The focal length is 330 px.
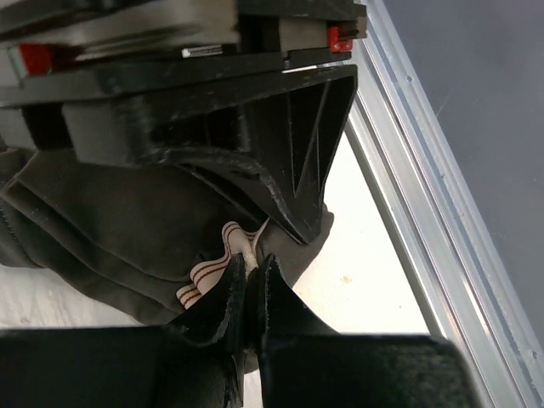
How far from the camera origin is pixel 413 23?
0.979 feet

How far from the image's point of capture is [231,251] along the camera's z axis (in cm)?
15.0

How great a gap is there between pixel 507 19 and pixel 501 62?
7.1 cm

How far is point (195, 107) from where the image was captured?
61 millimetres

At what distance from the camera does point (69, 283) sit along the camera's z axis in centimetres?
14.7

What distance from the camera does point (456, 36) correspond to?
0.32 metres

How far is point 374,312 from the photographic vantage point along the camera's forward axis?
0.21 metres

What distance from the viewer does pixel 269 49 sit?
79 millimetres

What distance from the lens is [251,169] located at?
87 mm

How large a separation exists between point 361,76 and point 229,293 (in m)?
0.22

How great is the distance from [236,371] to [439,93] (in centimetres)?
30.2

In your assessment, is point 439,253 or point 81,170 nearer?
point 81,170

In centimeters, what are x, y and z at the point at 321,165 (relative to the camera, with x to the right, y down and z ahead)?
(1.9, -1.7, 14.0)

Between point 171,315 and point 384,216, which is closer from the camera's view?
point 171,315

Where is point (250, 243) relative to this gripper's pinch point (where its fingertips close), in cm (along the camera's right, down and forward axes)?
(-0.4, -0.8, 0.0)

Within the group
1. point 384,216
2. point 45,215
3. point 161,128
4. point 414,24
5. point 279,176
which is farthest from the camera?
point 414,24

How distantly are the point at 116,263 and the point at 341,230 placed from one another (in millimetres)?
135

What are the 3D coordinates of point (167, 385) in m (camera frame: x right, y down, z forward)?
(-0.011, 0.018, 0.033)

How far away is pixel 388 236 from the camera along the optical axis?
23.5cm

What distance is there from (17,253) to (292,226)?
11.9 centimetres

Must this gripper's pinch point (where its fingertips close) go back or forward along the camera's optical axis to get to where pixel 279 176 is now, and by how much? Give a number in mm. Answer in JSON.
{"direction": "back", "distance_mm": 40}

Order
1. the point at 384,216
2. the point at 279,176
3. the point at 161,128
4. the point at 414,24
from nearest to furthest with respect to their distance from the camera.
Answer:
the point at 161,128, the point at 279,176, the point at 384,216, the point at 414,24

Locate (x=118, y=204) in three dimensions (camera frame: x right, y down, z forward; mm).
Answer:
(-77, -1, 160)

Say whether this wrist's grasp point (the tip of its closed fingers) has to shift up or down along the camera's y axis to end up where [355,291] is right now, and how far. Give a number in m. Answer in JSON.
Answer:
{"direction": "down", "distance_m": 0.030}

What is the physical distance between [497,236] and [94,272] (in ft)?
0.97

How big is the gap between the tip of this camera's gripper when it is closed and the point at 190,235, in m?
0.04
